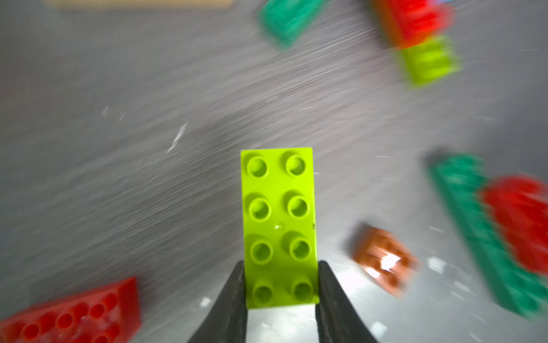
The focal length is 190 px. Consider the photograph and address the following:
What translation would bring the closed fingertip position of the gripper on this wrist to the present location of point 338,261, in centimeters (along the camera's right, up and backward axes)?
(4.7, -2.3, -5.9)

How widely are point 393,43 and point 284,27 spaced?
12.1cm

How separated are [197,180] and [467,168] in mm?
228

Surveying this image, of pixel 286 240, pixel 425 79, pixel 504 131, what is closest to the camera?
pixel 286 240

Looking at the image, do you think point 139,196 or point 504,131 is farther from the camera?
point 504,131

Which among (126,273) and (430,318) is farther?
(430,318)

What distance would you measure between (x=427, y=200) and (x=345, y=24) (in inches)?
7.04

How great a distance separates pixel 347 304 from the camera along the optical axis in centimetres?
6.2

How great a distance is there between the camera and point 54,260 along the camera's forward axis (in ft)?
0.41

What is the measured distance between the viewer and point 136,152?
145 mm

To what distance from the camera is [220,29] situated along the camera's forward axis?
172mm

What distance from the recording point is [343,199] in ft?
0.54

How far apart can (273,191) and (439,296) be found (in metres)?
0.19

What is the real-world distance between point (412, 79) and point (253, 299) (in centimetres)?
22.5

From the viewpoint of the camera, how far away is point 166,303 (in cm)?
13.2

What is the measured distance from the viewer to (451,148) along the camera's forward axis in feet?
0.62

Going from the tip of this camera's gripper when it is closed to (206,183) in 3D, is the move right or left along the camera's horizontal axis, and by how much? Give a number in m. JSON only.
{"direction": "left", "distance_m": 0.056}

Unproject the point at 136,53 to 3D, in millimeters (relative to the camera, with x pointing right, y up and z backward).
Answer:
(-117, 85, -157)

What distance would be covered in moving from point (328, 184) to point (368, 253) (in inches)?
2.21

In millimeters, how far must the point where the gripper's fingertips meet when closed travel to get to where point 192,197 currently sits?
87

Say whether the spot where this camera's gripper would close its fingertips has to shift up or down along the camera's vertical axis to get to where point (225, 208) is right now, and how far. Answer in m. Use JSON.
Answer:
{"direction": "up", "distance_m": 0.019}

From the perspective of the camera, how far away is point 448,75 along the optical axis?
204mm

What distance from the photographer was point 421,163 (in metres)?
0.18

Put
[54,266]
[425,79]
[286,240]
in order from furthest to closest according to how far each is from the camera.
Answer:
[425,79] → [54,266] → [286,240]

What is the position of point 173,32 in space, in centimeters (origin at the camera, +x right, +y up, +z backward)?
(-9.2, 10.7, -16.5)

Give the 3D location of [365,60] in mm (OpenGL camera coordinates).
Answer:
(86, 97, -190)
